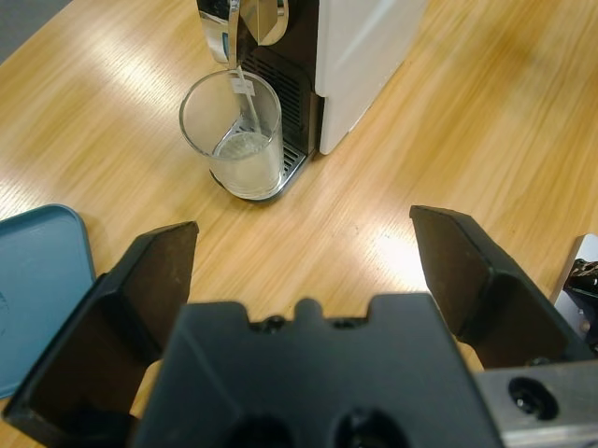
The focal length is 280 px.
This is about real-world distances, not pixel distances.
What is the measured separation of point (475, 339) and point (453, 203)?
0.821ft

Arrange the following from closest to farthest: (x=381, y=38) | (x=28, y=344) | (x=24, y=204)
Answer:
(x=381, y=38), (x=28, y=344), (x=24, y=204)

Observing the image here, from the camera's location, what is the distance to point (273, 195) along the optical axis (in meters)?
0.272

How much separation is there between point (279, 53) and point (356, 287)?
206 mm

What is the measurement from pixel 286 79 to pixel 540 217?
0.980 ft

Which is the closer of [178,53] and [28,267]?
[28,267]

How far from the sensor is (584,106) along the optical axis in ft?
1.084

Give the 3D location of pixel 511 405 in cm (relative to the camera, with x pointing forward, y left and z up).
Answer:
(4.4, -3.3, -2.7)

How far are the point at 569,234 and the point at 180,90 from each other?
465mm

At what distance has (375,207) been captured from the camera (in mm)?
297

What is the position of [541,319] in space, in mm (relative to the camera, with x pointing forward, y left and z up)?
(64, -55, -18)

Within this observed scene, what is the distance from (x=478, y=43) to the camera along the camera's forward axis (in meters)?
0.349

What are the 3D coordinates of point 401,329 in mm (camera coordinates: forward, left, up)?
(52, -18, -16)

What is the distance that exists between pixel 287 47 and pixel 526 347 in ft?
0.643

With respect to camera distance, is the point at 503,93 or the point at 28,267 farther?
the point at 503,93

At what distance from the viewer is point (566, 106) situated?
1.082 ft

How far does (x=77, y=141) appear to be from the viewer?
31.0cm

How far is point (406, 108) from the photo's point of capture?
32.5 cm

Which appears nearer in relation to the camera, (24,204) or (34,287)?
(34,287)

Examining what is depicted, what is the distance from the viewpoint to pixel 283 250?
285 millimetres

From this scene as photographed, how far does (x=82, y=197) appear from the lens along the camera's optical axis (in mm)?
295

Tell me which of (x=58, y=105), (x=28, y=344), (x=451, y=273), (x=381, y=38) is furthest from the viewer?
(x=58, y=105)

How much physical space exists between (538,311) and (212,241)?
0.268 m
